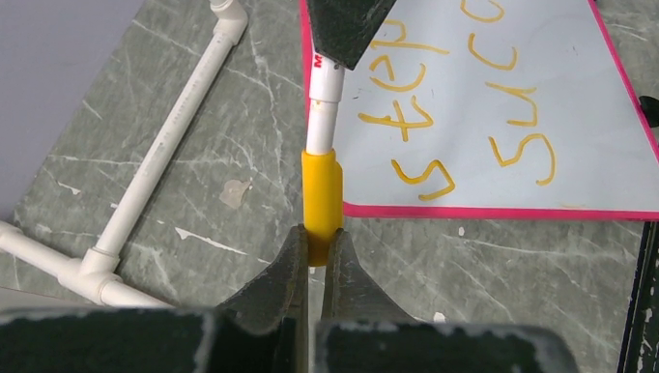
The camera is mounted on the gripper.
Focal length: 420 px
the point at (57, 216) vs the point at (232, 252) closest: point at (232, 252)
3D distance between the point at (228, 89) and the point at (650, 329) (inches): 19.3
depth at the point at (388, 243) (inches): 15.1
